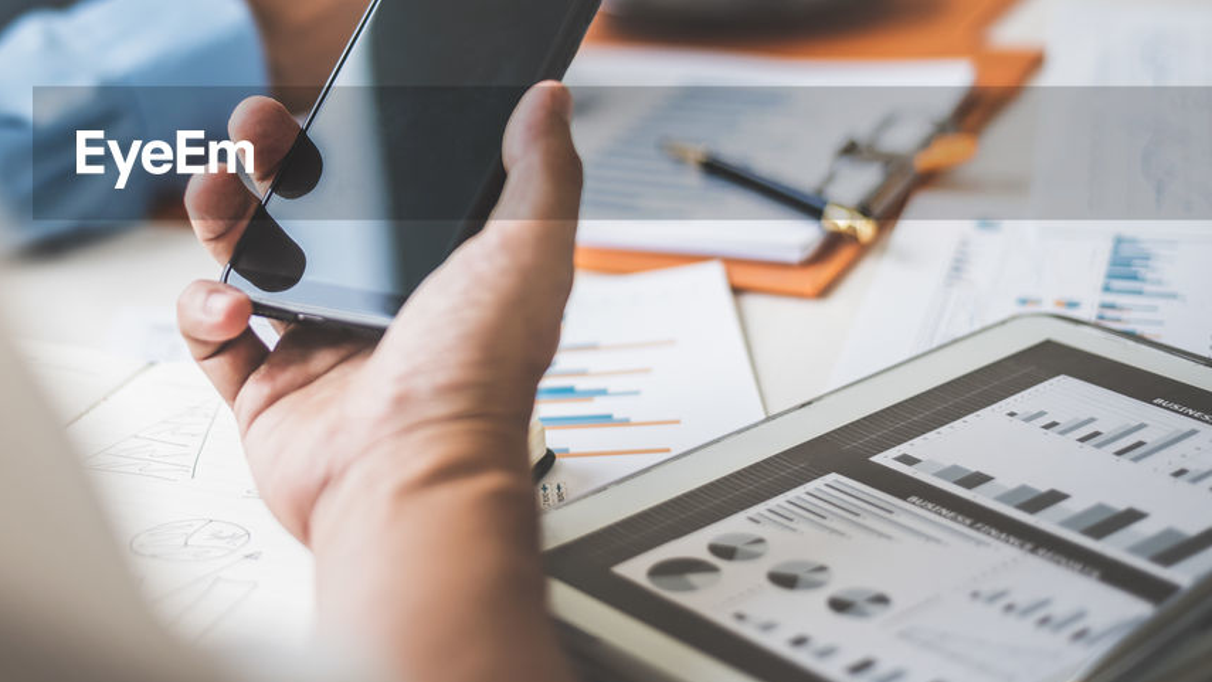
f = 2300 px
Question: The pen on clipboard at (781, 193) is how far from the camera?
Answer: 115.9 centimeters

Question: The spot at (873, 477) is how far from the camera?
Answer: 91.1 centimeters

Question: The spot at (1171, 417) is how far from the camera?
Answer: 93.3 centimeters

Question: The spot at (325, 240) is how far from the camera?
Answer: 97.7 centimeters

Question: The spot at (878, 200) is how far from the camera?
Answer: 115.0 centimeters

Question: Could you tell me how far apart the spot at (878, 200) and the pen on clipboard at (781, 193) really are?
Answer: 4.8 centimeters

